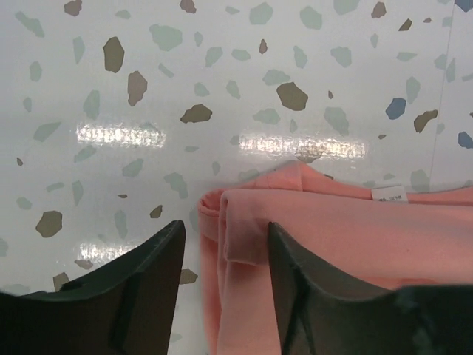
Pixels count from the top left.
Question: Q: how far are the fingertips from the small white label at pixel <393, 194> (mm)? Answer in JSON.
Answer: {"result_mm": 124}

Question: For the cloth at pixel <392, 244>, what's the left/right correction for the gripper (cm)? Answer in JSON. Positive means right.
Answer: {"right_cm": 8.9}

